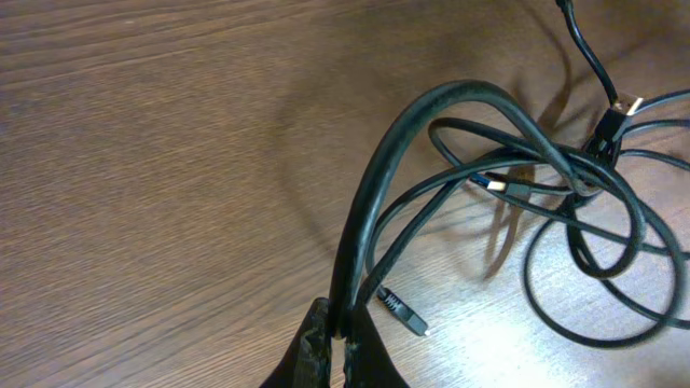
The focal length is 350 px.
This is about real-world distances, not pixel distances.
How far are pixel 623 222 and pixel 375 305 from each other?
9.48 inches

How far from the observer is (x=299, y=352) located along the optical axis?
0.065 meters

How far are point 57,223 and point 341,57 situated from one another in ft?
0.624

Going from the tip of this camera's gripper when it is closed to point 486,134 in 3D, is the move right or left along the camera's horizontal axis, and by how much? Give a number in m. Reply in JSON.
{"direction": "right", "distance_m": 0.095}

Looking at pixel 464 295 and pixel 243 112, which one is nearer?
pixel 243 112

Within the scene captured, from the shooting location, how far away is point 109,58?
19.1 cm

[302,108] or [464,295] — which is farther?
[464,295]

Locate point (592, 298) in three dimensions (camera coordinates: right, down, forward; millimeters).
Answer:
(215, 90, 302)

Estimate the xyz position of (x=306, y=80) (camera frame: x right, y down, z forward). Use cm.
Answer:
(-2.5, -7.3, 22.2)

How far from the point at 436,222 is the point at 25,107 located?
253 millimetres

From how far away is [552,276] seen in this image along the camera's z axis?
288mm

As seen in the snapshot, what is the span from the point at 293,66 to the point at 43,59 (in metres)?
0.132

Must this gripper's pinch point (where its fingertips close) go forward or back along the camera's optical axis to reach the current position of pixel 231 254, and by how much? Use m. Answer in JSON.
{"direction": "forward", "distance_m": 0.119}

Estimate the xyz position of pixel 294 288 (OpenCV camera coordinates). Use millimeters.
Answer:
(-33, 61, 227)

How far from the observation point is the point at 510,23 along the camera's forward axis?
26.3 centimetres

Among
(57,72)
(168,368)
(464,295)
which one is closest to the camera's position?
(57,72)

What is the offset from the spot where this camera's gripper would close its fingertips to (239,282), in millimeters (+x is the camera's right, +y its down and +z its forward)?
(-65, 21, 122)

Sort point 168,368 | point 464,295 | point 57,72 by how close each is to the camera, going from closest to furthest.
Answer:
point 57,72 → point 168,368 → point 464,295

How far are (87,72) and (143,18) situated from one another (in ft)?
0.140

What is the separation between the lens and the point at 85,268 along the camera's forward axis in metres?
0.193

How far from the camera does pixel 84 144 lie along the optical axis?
190 mm

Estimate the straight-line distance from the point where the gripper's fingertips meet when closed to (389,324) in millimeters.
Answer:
166

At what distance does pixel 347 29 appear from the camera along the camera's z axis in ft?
0.747

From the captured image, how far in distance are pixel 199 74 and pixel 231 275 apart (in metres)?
0.121

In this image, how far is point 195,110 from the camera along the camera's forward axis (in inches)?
8.06

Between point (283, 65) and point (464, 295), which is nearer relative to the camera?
point (283, 65)

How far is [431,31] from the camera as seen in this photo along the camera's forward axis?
0.803 feet
